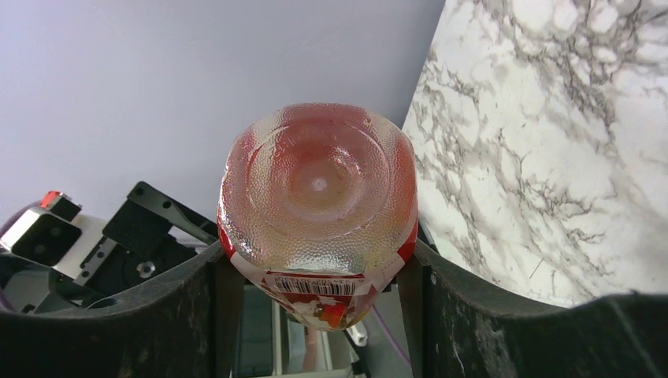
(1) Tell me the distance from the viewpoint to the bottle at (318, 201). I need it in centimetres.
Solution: 10.7 centimetres
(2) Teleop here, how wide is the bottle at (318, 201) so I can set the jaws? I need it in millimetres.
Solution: 72 millimetres
